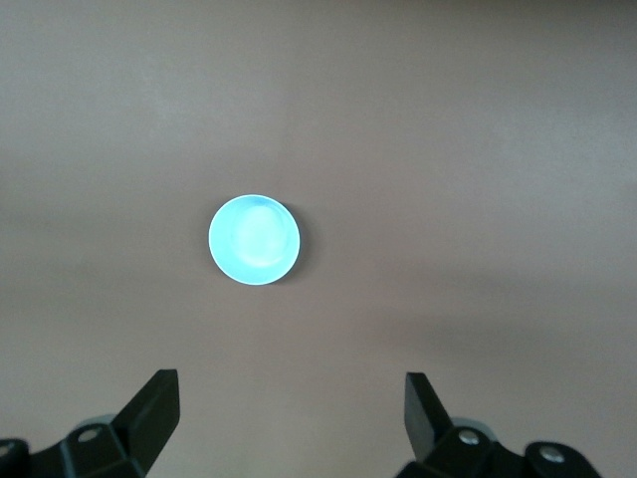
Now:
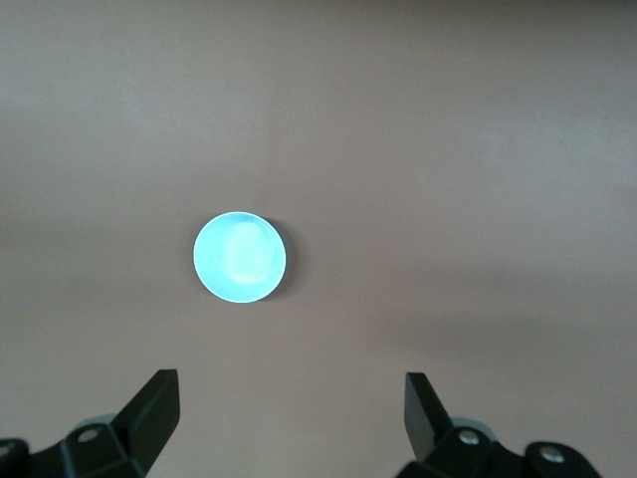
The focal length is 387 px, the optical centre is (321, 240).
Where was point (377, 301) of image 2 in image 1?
[387, 287]
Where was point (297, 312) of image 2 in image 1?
[308, 296]
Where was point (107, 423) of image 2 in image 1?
on the gripper
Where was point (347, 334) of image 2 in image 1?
[357, 319]
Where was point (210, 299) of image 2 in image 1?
[223, 280]
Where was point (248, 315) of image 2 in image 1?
[259, 297]
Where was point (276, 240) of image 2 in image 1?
[290, 224]
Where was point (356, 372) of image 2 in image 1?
[364, 357]
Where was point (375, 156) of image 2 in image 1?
[391, 145]
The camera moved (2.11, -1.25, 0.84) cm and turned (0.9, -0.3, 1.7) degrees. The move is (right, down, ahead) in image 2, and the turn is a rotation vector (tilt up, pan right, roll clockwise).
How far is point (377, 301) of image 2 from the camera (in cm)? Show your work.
Match in image 1: (387, 287)
Lens distortion: small
With the camera's turn undone = (387, 287) rotated by (-0.9, 0.3, -1.7) degrees = (391, 291)
Shift in x = 391 - 377 = 14 px
Pixels from centre = 391 - 321 = 70 px
Depth = (focal length * move right - pixels from centre * move ahead) / shift = (387 * 2.11 - 70 * 0.84) / 14 = (816.57 - 58.8) / 14 = 757.77 / 14 = 54.1 cm
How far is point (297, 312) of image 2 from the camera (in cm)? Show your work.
Match in image 1: (308, 296)
Lens distortion: small
With the camera's turn undone = (308, 296) rotated by (-0.9, 0.3, -1.7) degrees = (312, 303)
Shift in x = 312 - 297 = 15 px
Pixels from centre = 312 - 321 = -9 px
Depth = (focal length * move right - pixels from centre * move ahead) / shift = (387 * 2.11 - (-9) * 0.84) / 15 = (816.57 - (-7.56)) / 15 = 824.13 / 15 = 54.9 cm
